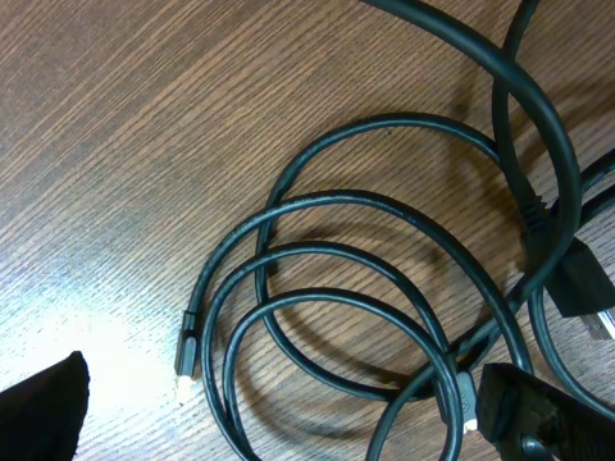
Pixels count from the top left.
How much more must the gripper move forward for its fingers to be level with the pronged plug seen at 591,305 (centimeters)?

3.8 cm.

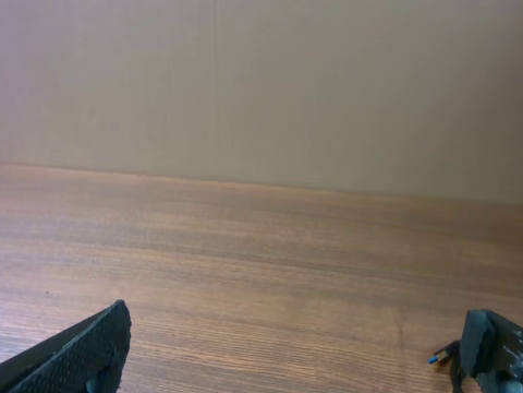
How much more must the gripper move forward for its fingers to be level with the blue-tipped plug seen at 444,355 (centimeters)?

15.5 cm.

